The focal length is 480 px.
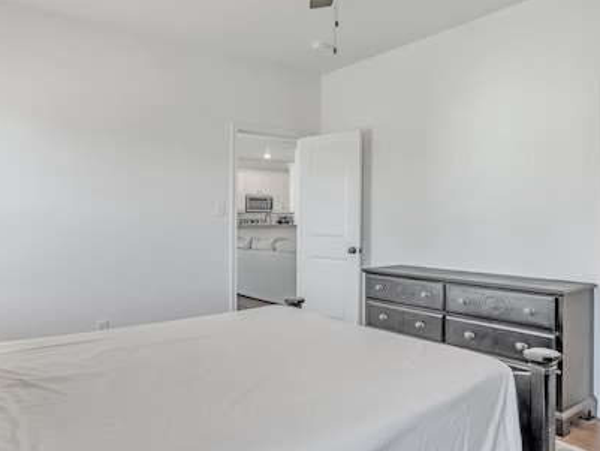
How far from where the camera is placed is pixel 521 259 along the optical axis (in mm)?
3311

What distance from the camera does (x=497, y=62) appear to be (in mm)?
3413

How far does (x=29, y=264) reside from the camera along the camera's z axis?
133 inches

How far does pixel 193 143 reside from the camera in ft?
13.4

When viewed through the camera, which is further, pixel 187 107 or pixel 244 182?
pixel 244 182

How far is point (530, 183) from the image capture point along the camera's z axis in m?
3.26

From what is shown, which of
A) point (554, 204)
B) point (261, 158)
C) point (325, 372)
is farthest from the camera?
point (261, 158)

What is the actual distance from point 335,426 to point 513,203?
8.58 ft

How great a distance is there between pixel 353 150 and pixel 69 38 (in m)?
2.43

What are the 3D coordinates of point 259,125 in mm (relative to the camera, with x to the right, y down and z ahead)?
(-376, -943, 4490)

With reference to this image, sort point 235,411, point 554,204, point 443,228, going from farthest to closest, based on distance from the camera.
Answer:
point 443,228
point 554,204
point 235,411

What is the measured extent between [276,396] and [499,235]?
252 cm

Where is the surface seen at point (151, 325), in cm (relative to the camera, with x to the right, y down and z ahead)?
(-72, 48, 237)

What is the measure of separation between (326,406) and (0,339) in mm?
2818

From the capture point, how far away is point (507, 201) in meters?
3.38

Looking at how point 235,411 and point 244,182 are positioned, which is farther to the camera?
point 244,182

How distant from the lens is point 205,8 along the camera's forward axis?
332 cm

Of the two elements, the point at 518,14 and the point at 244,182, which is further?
the point at 244,182

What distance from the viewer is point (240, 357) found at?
186 centimetres

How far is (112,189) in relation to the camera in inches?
145

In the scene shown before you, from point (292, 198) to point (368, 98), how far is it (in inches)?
258

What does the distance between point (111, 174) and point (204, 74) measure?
1.20 metres

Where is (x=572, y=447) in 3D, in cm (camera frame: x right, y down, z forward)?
(146, 118, 261)
